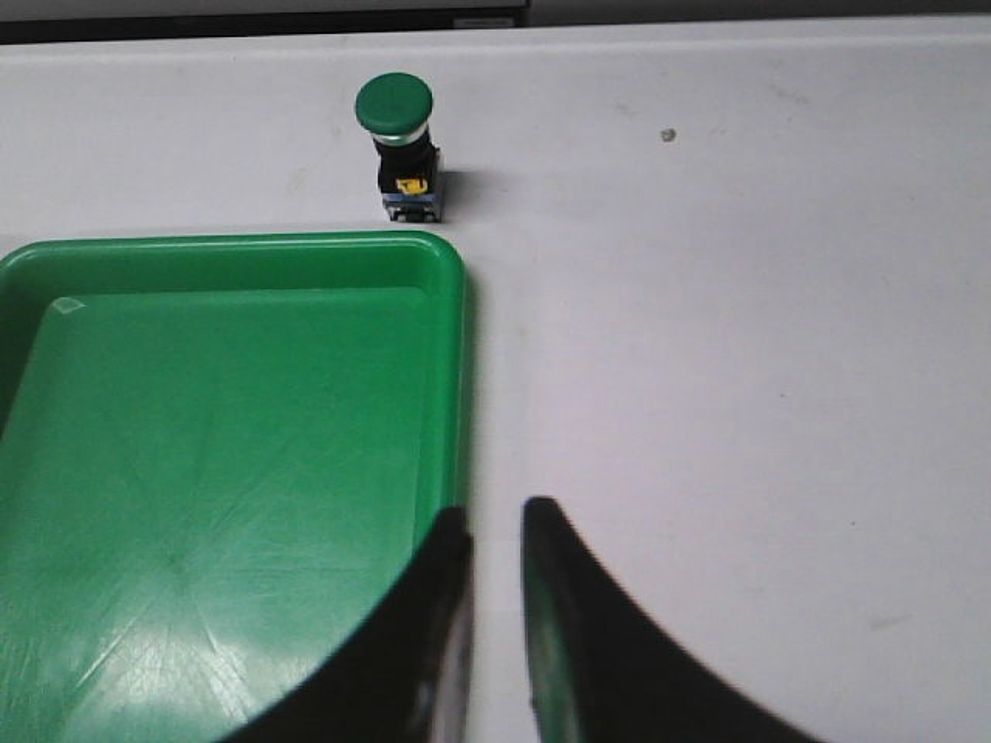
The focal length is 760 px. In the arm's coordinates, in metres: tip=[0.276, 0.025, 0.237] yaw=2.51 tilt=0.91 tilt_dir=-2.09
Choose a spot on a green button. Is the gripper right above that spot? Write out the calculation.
Green button: pixel (394, 104)
Where the gripper would land: (505, 560)
Offset right in the image: about -0.066 m
Offset up in the image: about 0.263 m
Image right, in the arm's axes = (cos(yaw), sin(yaw)) = (cos(2.51), sin(2.51)) = (-0.807, 0.590)
Image up, in the arm's axes = (-sin(yaw), cos(yaw)) = (-0.590, -0.807)
Move = offset right * image right + offset up * image up = -0.066 * (-0.807, 0.590) + 0.263 * (-0.590, -0.807) = (-0.102, -0.251) m
Goal = tip + move = (0.276, 0.025) + (-0.102, -0.251) = (0.174, -0.226) m
Distance to move = sqrt((-0.102)^2 + (-0.251)^2) = 0.271 m
Lined up (within 0.02 m)? 0.271 >= 0.02, so no
